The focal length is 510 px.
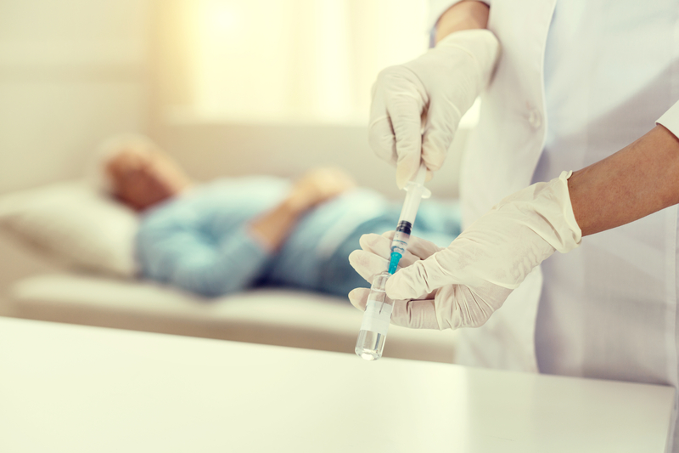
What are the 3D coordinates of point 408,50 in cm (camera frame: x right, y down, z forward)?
(31, -78, 226)

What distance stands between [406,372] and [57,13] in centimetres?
251

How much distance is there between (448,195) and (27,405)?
1.62 metres

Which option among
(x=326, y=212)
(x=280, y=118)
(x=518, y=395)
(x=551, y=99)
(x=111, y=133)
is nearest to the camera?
(x=518, y=395)

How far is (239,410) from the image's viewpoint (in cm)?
45

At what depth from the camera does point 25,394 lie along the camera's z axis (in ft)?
1.55

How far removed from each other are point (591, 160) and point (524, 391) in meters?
0.27

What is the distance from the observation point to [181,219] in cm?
174

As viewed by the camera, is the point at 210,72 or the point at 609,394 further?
the point at 210,72

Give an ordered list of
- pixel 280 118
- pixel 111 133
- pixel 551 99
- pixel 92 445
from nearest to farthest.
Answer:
pixel 92 445, pixel 551 99, pixel 280 118, pixel 111 133

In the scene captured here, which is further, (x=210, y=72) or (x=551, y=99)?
(x=210, y=72)

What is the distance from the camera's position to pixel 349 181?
182 cm

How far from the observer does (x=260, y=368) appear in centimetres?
54

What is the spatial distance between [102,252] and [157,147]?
1.19 metres

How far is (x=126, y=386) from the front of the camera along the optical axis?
0.49 m

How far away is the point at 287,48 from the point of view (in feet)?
8.17

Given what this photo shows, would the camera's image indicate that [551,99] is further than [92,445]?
Yes

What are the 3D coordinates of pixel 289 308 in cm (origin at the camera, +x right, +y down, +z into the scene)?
(-14, 23, 142)

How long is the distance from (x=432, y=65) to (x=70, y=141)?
237 centimetres

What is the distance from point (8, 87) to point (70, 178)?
482 millimetres

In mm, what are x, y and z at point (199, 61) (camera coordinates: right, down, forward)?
(-718, -847, 2611)

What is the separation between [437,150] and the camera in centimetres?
55

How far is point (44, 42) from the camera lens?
2312 millimetres
